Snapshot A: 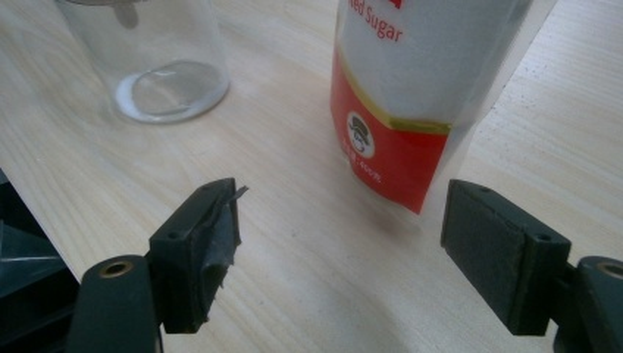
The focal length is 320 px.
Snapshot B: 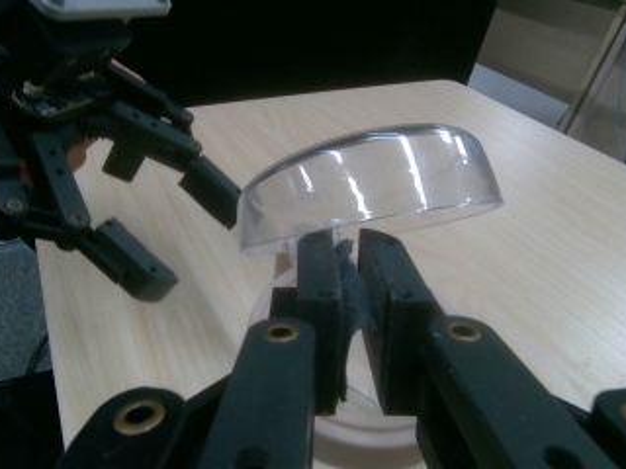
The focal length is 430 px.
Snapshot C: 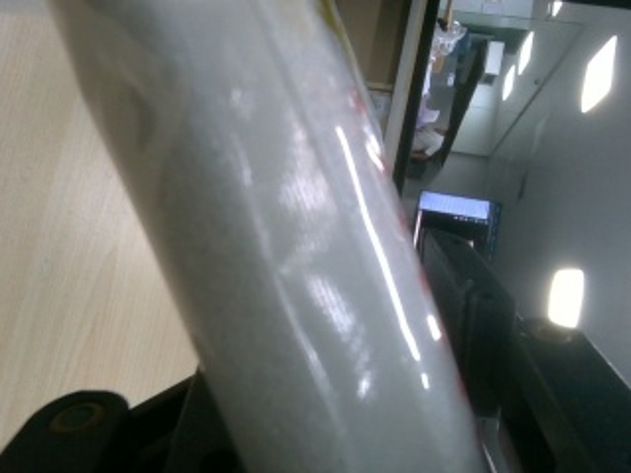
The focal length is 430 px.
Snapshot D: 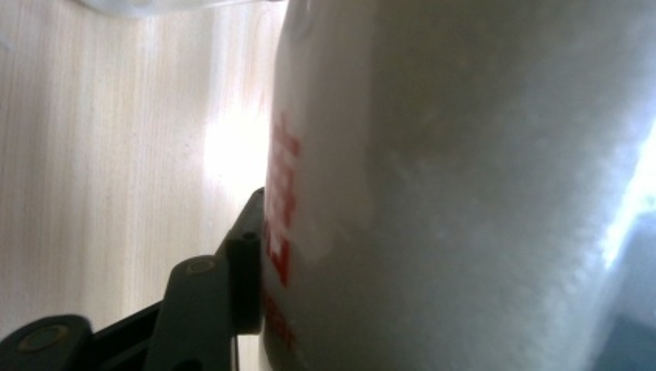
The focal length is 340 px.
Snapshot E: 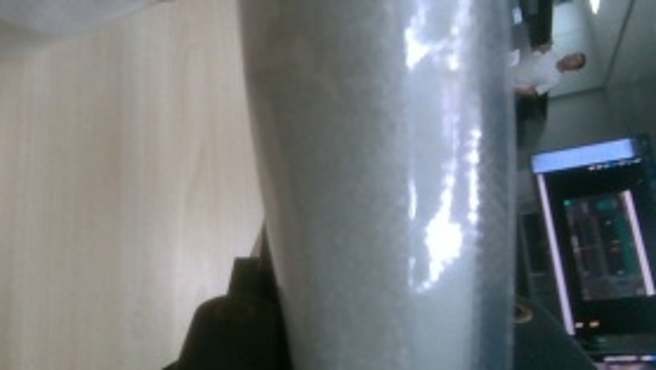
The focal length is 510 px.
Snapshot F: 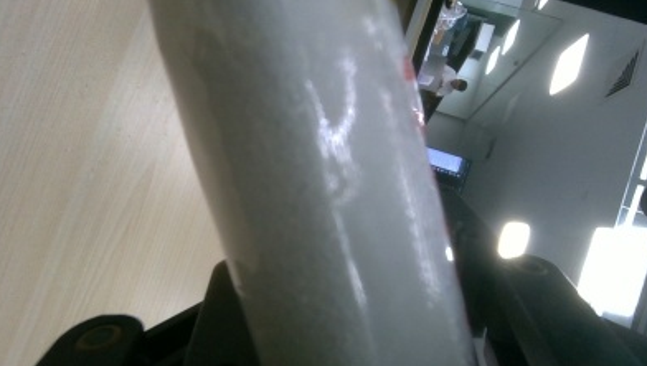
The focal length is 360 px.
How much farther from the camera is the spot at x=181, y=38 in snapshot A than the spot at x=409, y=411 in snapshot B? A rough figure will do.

92 millimeters

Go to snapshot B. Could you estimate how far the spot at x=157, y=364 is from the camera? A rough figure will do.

233 millimeters

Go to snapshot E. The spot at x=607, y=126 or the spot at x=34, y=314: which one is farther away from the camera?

the spot at x=607, y=126

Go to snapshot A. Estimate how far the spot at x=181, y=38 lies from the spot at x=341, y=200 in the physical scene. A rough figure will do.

122 millimeters

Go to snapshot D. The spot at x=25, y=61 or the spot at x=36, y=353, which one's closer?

the spot at x=36, y=353

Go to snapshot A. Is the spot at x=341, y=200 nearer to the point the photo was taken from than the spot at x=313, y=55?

yes

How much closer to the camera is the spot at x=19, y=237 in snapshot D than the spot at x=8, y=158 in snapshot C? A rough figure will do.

87 millimeters

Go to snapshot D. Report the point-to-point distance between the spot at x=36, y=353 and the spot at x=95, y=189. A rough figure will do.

105 millimeters

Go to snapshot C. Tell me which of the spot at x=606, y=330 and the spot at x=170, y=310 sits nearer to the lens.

the spot at x=170, y=310

